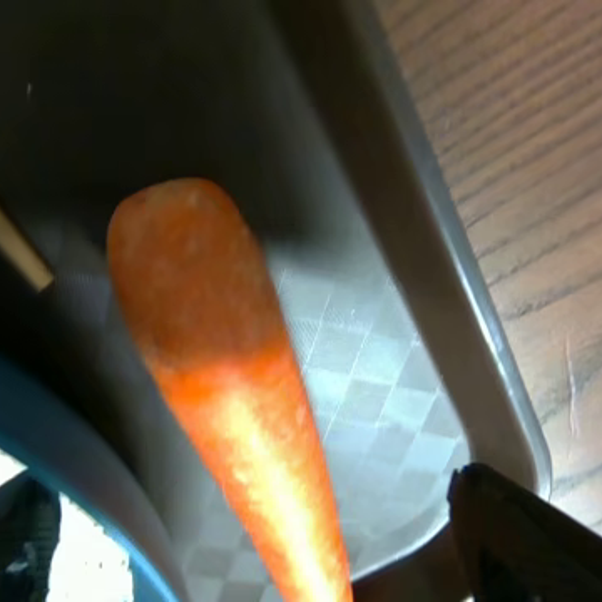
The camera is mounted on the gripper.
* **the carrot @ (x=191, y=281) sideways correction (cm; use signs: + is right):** -1
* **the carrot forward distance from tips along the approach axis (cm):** 2
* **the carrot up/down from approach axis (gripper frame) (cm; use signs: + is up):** 3
